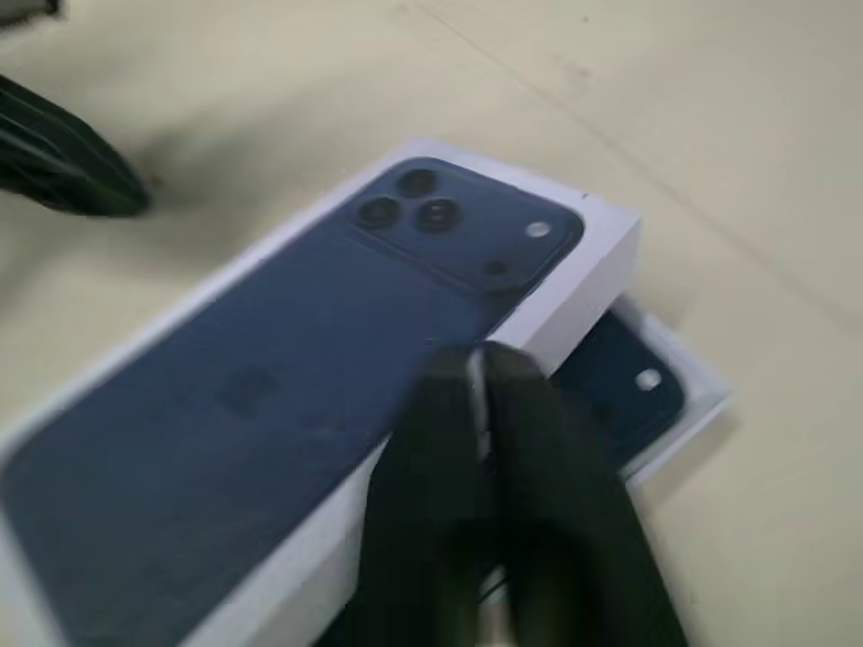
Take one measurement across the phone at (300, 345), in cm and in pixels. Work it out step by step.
True size ≈ 13.5 cm
Endpoints: (46, 597), (475, 174)
Size in pixels = √((475 - 46)² + (597 - 174)²) = 602 px
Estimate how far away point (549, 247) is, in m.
0.128
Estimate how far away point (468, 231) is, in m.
0.141
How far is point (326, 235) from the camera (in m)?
0.144
